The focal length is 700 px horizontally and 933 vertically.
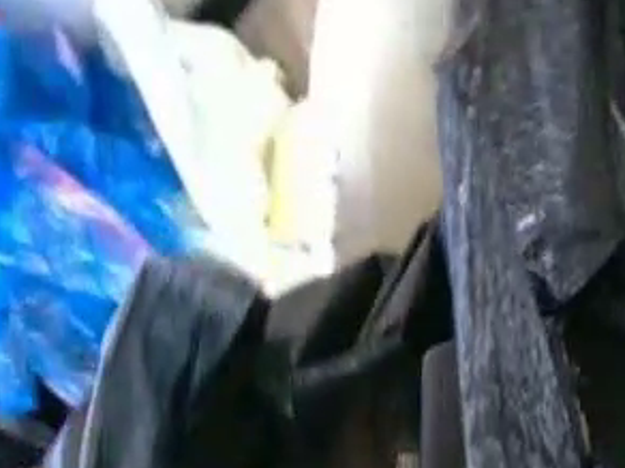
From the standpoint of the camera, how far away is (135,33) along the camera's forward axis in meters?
0.695

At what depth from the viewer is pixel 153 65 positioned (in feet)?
2.245

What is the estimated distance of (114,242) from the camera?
65.4 cm

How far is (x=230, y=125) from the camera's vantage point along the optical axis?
0.669 meters

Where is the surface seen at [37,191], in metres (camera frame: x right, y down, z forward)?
(-0.234, -0.026, 0.658)

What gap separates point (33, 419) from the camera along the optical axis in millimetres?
707

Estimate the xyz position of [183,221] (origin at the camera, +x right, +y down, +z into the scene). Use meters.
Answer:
(-0.116, -0.007, 0.682)

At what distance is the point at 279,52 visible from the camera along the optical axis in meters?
0.736

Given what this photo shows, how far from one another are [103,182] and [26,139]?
67mm

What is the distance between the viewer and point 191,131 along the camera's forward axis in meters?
0.666

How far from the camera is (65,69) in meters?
0.720

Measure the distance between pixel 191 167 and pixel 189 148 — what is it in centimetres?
1.3

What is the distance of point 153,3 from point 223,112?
0.351 ft

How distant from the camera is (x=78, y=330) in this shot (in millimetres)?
664

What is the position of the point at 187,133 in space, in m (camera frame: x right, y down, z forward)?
(-0.109, -0.067, 0.667)
